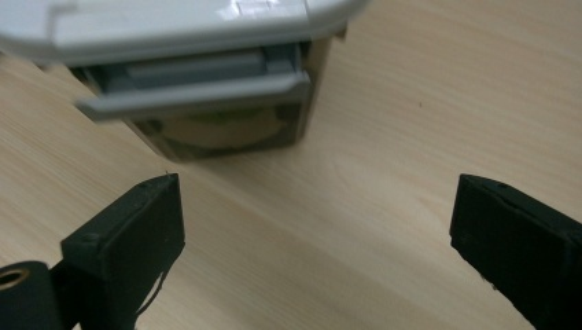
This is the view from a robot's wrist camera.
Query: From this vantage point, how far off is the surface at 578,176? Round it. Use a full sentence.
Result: The surface at 578,176 has a depth from the camera of 23 cm.
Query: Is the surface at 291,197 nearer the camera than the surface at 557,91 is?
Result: yes
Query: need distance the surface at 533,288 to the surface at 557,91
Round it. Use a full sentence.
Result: The estimated distance from the surface at 557,91 to the surface at 533,288 is 29 cm.
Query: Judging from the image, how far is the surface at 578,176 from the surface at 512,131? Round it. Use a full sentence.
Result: The surface at 512,131 lies at a distance from the surface at 578,176 of about 6 cm.
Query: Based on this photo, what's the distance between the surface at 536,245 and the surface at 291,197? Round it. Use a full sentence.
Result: The estimated distance from the surface at 291,197 to the surface at 536,245 is 16 cm.
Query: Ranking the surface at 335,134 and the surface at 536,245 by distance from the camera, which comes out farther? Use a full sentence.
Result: As for the surface at 335,134 and the surface at 536,245, the farther away is the surface at 335,134.
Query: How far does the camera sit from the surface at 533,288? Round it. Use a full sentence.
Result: The surface at 533,288 appears at a camera distance of 7 cm.
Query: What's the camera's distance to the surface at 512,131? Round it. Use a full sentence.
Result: From the viewpoint of this photo, the surface at 512,131 is 25 cm away.
